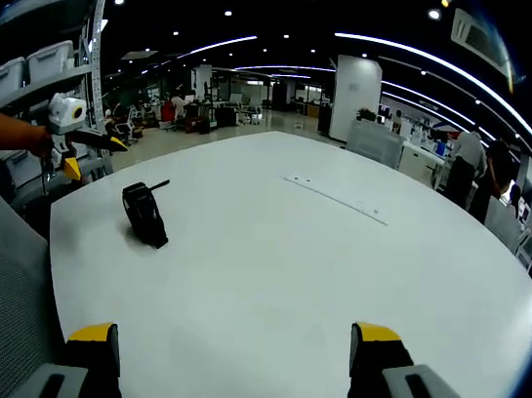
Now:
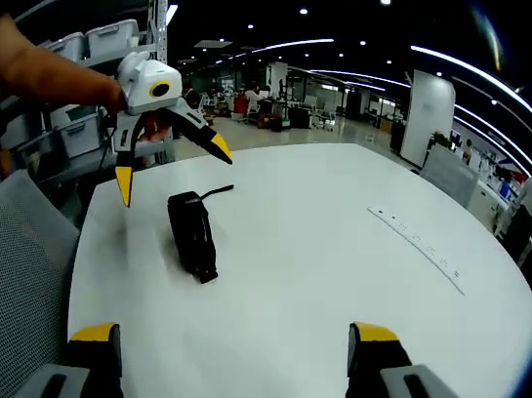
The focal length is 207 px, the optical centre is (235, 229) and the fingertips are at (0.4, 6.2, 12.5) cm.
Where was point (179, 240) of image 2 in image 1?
[135, 221]
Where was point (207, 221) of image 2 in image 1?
[155, 204]
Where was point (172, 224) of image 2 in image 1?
[127, 212]
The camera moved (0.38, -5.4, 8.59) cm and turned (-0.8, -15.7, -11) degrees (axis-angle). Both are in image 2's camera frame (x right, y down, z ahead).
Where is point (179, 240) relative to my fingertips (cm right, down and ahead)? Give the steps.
Same point in image 1: (135, 221)
Lens distortion: too large to triangulate
Estimated depth: about 25.7 cm
Right of the camera: about -7.2 cm
Down from the camera: about 1.4 cm
Offset = (right, down, depth) - fingertips = (-7.2, 1.4, 25.7) - (0.4, 6.2, 12.5) = (-7.6, -4.8, 13.2) cm
Between the fingers? no
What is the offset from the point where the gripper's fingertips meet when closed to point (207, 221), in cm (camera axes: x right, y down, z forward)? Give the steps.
Same point in image 1: (155, 204)
Lens distortion: too large to triangulate
Estimated depth: about 24.1 cm
Right of the camera = (x - centre x) * depth / focal length = (207 - 235) * 24.1 / 207 = -3.3 cm
Down from the camera = (y - centre y) * depth / focal length = (221 - 229) * 24.1 / 207 = -0.9 cm
Offset = (right, down, depth) - fingertips = (-3.3, -0.9, 24.1) - (0.4, 6.2, 12.5) = (-3.7, -7.1, 11.6) cm
Between the fingers? no
